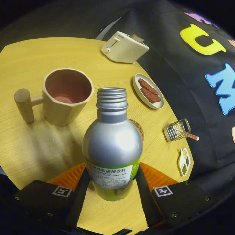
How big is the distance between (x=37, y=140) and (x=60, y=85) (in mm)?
155

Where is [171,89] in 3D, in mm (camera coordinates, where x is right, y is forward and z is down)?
(368, 647, -219)

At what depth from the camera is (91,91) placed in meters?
0.171

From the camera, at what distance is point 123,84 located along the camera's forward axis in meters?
0.432

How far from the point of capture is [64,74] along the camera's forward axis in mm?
187

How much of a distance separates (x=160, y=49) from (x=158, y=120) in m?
0.602

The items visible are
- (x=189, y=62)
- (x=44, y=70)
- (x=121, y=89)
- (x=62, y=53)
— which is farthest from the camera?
(x=189, y=62)

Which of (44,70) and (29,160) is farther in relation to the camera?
(44,70)

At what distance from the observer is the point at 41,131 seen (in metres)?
0.202

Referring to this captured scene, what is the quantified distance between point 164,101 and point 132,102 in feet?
0.829

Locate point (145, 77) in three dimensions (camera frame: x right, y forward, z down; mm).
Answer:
(159, 541, -257)

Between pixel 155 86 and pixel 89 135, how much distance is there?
22.11 inches

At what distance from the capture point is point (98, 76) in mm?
385

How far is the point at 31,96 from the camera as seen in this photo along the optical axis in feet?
0.728

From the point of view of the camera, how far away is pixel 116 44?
38.2 cm

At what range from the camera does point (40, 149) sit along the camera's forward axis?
0.181 metres

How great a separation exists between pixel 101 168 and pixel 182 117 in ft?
2.401

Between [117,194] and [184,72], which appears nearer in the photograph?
[117,194]

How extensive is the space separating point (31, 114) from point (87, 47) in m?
0.555

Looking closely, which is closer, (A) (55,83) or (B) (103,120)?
(B) (103,120)

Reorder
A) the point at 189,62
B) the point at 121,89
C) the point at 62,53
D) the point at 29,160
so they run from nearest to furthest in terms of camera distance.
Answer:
the point at 121,89
the point at 29,160
the point at 62,53
the point at 189,62

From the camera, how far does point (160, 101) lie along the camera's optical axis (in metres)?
0.499

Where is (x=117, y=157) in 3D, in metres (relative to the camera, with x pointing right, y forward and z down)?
(0.001, 0.083, 0.038)
